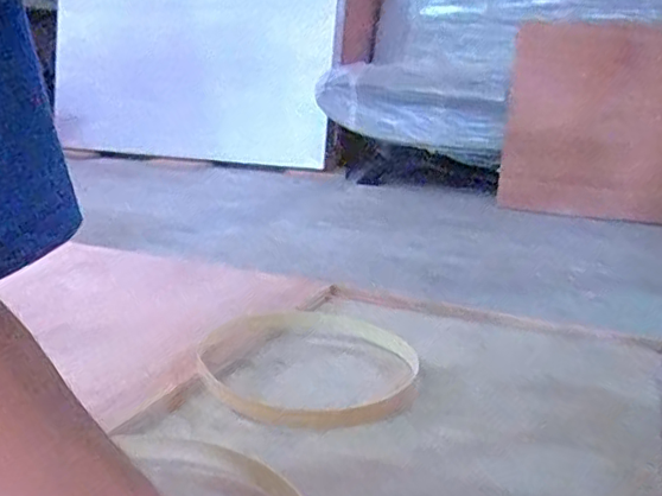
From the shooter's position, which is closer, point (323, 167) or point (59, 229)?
point (59, 229)

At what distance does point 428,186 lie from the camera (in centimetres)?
256.2

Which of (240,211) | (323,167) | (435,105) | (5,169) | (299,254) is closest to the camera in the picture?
(5,169)

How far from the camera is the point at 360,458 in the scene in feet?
2.005

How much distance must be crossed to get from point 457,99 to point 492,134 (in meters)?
0.212

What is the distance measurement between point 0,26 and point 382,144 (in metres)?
2.514

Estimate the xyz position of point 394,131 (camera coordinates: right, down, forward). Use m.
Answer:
(0.257, -0.473, 2.717)

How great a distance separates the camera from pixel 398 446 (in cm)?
64.6

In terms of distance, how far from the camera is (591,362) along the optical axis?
2.844ft

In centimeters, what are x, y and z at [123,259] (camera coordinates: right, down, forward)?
(-36.2, 2.0, 117.4)

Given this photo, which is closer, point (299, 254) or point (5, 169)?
point (5, 169)

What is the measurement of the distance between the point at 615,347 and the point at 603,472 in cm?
31.3

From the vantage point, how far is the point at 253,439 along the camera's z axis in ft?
2.117

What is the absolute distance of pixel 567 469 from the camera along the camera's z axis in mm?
622

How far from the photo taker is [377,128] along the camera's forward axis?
273.6cm

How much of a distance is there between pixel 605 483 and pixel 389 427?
0.205 m

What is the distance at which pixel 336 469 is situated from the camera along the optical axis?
587mm

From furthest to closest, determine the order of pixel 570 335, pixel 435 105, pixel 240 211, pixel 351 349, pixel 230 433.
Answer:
pixel 435 105, pixel 240 211, pixel 570 335, pixel 351 349, pixel 230 433

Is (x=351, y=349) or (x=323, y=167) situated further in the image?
(x=323, y=167)

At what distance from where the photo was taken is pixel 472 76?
2.659m

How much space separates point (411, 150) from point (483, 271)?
117.7cm

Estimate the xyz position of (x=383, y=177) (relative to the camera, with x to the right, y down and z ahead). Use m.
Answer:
(0.216, -0.289, 2.746)

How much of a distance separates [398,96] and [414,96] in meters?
0.080
